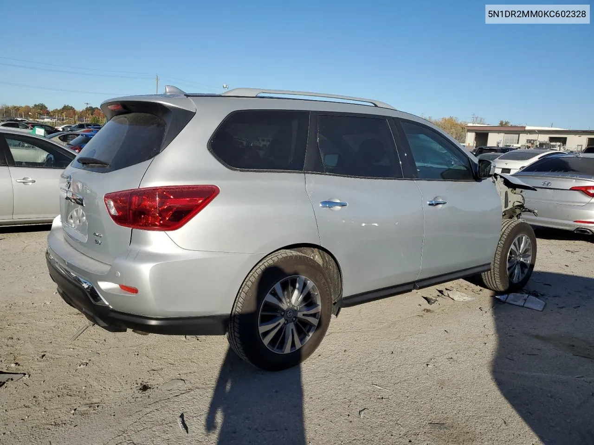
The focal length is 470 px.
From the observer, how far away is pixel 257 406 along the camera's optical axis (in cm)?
280

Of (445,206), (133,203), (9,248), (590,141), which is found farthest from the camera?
(590,141)

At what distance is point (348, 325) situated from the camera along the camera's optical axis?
4051 millimetres

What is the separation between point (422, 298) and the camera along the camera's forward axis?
484 centimetres

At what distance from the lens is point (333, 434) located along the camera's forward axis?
2566 millimetres

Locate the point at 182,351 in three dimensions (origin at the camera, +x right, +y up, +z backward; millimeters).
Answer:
(-853, -964, -3480)

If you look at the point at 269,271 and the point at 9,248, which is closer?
the point at 269,271

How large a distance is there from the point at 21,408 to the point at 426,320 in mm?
3174

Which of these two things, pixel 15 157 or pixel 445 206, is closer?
pixel 445 206

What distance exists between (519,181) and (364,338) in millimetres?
2707

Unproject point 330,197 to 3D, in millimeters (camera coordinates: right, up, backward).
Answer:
(235, 173, -3258)

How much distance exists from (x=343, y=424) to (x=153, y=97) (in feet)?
7.63

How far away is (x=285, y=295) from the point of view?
3117mm

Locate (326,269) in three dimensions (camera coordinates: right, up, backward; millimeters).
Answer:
(215, -340, -3398)

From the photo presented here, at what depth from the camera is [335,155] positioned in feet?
11.4

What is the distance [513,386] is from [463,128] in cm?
7746

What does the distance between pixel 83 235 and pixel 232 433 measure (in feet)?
5.11

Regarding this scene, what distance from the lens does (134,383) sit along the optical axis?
3.01 m

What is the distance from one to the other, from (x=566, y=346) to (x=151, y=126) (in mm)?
3580

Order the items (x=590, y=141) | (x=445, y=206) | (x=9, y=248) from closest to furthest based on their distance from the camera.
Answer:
(x=445, y=206)
(x=9, y=248)
(x=590, y=141)

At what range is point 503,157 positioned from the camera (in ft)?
51.6

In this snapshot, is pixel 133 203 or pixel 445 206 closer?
pixel 133 203

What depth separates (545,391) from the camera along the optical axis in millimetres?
3049
